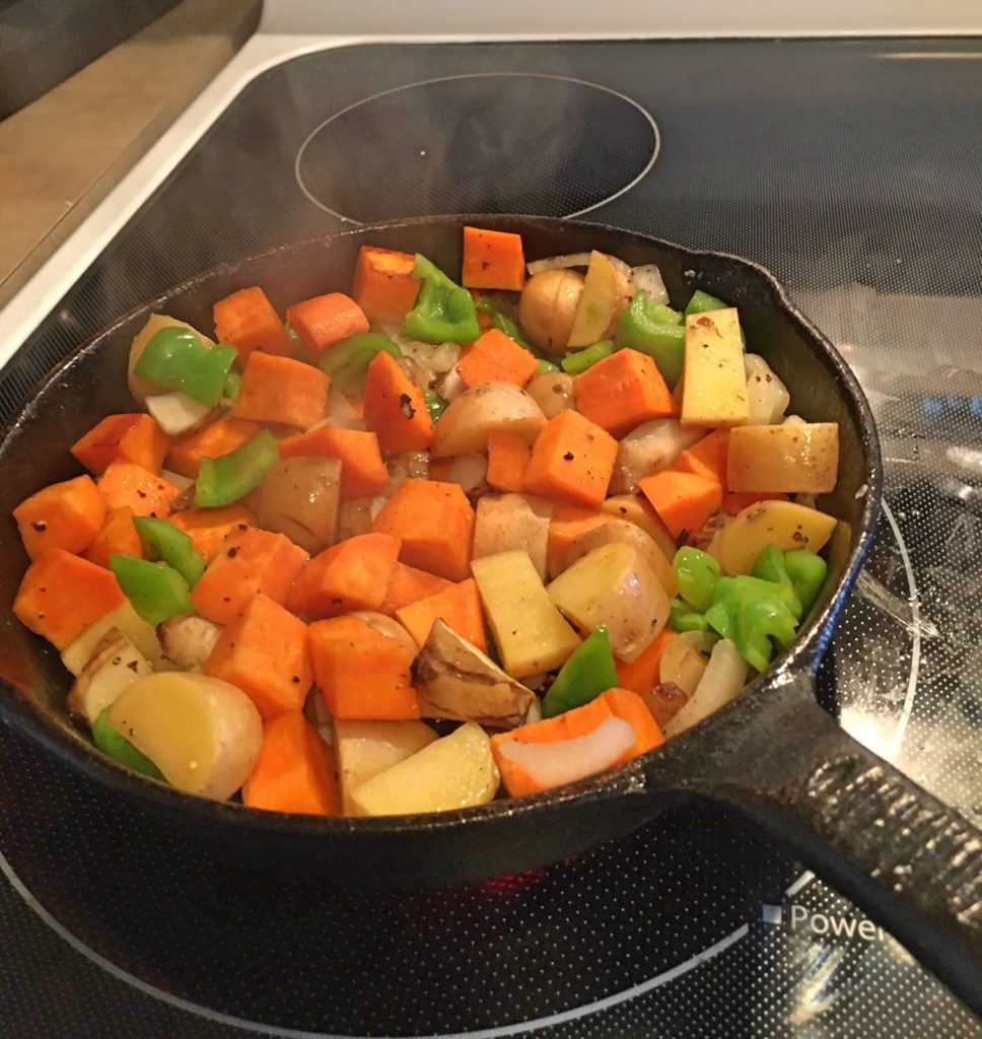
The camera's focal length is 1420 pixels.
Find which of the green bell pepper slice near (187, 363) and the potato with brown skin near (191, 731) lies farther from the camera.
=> the green bell pepper slice
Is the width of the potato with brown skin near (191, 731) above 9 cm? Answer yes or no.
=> no
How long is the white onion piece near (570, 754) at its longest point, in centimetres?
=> 3.7 cm
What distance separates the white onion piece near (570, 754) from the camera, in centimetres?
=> 40.4 cm
